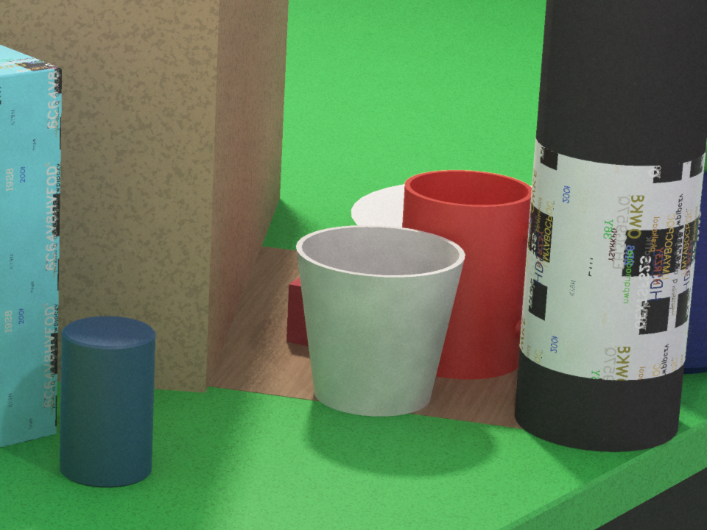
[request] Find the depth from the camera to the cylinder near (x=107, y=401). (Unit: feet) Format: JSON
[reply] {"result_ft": 3.9}
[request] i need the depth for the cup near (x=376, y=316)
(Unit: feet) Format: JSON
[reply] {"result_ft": 4.2}
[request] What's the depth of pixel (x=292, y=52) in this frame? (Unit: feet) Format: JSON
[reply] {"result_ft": 7.0}
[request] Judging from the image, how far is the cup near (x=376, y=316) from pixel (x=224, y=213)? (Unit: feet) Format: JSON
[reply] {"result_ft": 0.4}
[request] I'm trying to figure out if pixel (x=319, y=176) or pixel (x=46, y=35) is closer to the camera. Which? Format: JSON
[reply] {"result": "pixel (x=46, y=35)"}
